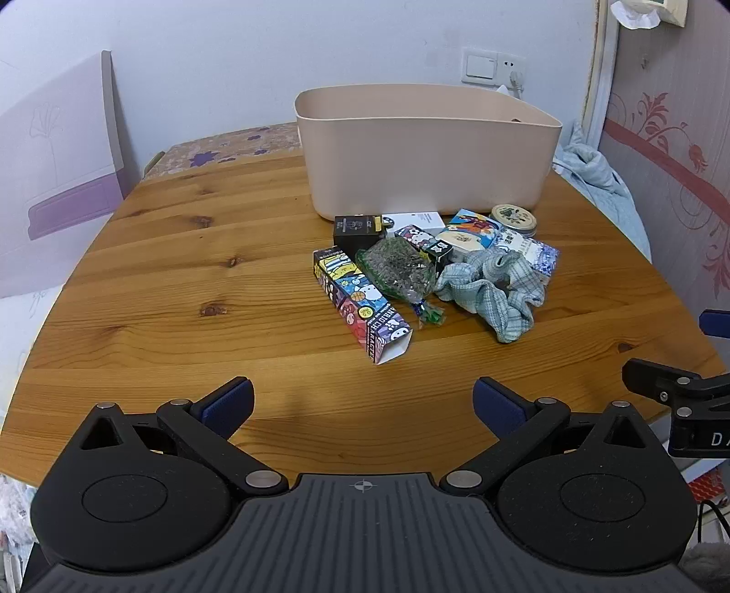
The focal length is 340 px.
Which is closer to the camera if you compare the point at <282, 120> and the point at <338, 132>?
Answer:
The point at <338, 132>
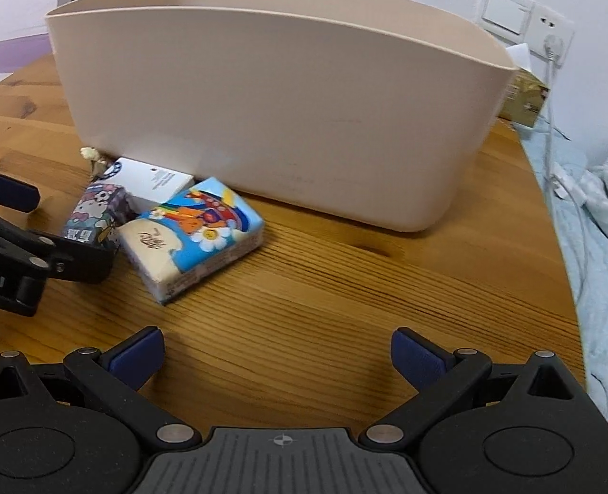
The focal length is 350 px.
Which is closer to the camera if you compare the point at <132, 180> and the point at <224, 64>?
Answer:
The point at <224, 64>
